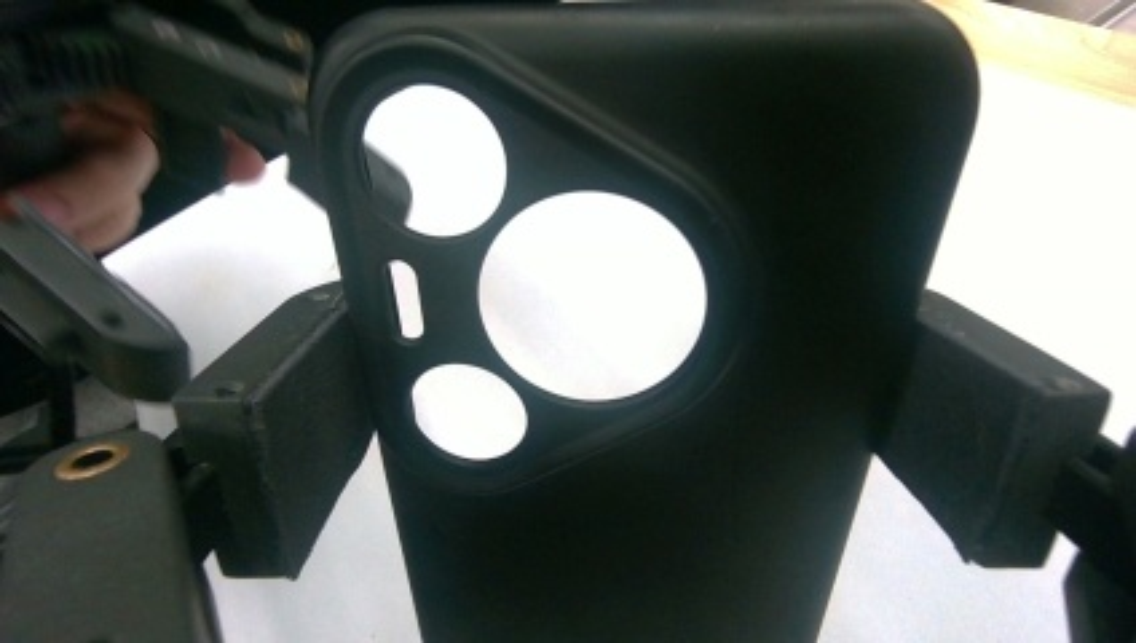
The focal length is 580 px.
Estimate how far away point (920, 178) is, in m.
0.071
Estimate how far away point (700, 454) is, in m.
0.087
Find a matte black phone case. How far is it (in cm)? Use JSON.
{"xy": [767, 116], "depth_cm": 6.8}
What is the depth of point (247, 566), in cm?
7.0
